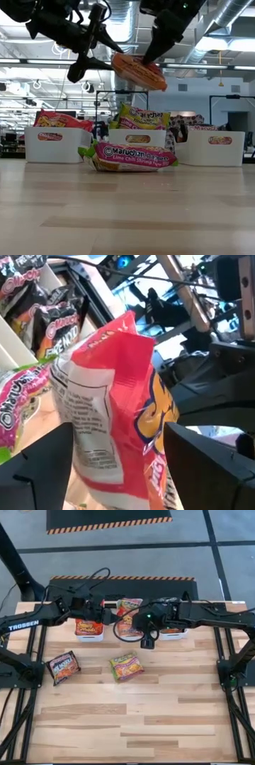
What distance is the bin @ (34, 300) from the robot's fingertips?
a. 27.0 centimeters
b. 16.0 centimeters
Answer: a
